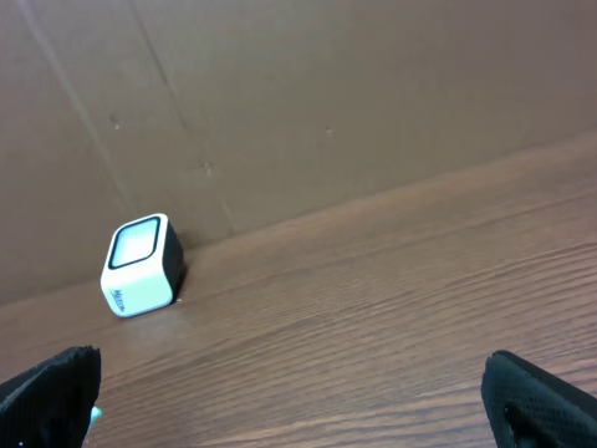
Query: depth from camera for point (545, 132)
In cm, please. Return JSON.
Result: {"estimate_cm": 58}
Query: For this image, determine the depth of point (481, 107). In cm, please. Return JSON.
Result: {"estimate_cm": 57}
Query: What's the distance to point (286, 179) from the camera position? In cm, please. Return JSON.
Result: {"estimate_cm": 62}
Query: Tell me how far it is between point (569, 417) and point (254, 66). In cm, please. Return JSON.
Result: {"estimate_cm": 55}
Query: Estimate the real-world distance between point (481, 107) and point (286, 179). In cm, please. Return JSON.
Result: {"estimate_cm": 30}
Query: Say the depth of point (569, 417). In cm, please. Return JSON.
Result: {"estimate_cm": 7}
